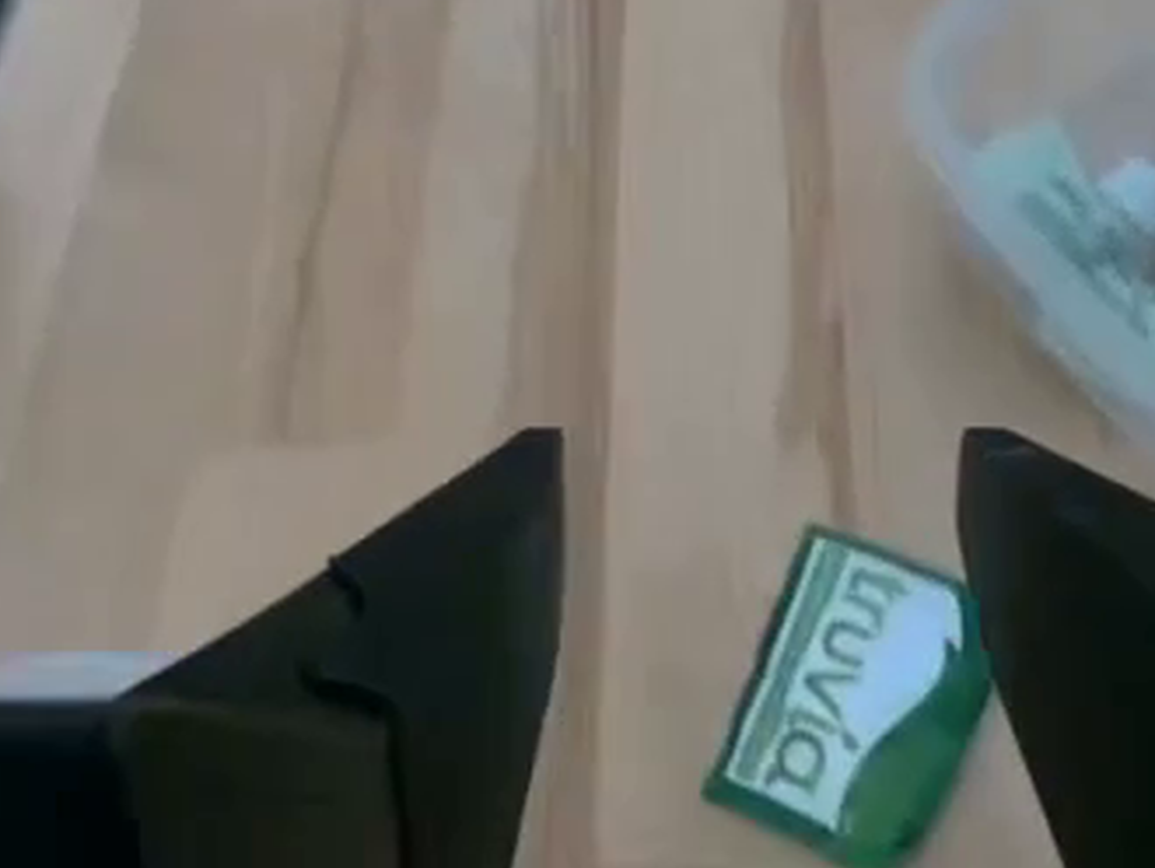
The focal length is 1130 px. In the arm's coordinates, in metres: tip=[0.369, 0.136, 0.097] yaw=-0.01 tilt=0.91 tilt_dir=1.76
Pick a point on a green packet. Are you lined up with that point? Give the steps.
Green packet: pixel (866, 691)
Spot straight below the gripper: (850, 673)
Error right in the image ≈ 0.002 m
Error up in the image ≈ -0.004 m
Image right, in the arm's axes = (cos(yaw), sin(yaw)) = (cos(-0.01), sin(-0.01)) = (1.000, -0.010)
Image up, in the arm's axes = (-sin(yaw), cos(yaw)) = (0.010, 1.000)
Move = error right * image right + error up * image up = 0.002 * (1.000, -0.010) + (-0.004) * (0.010, 1.000) = (0.002, -0.004) m
Goal = tip + move = (0.369, 0.136) + (0.002, -0.004) = (0.371, 0.132) m
Distance to move = sqrt(0.002^2 + (-0.004)^2) = 0.004 m
Lined up (within 0.02 m)? 0.004 < 0.02, so yes
